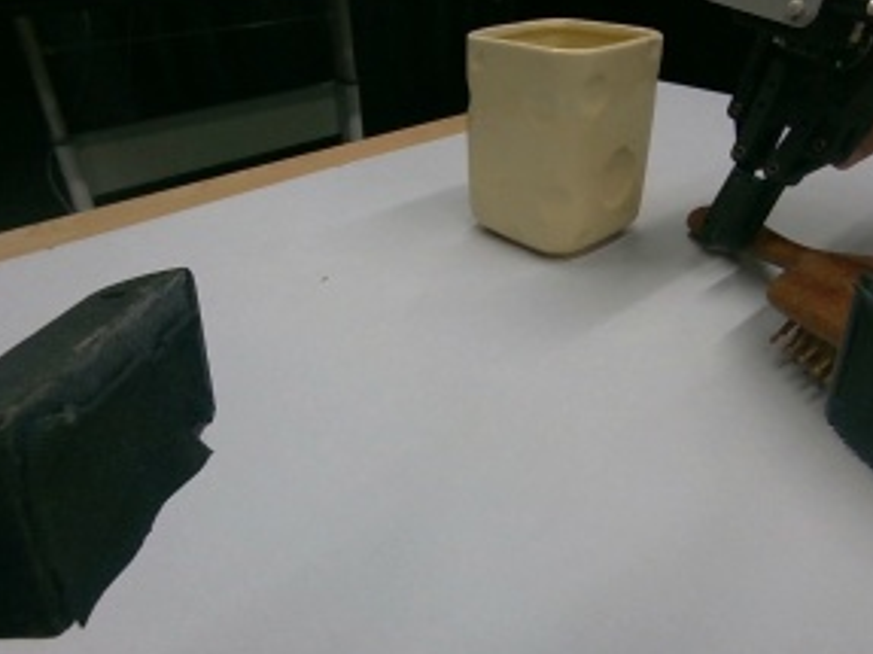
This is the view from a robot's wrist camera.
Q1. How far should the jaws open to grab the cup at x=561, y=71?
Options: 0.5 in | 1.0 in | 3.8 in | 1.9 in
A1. 3.8 in

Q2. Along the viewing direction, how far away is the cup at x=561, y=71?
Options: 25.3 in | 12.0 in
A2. 12.0 in

